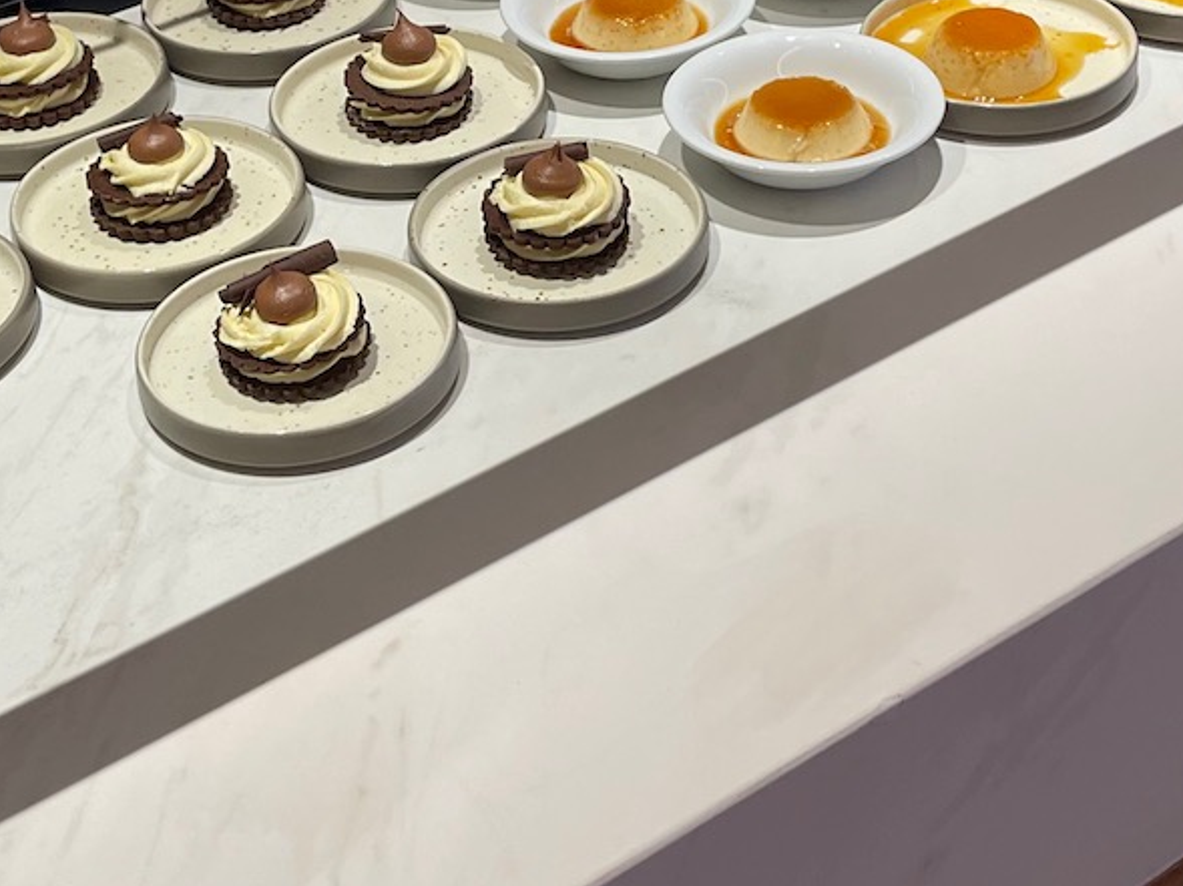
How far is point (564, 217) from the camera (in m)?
1.287
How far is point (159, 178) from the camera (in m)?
1.331
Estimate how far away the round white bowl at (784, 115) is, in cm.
142.1
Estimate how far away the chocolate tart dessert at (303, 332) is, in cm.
120.7
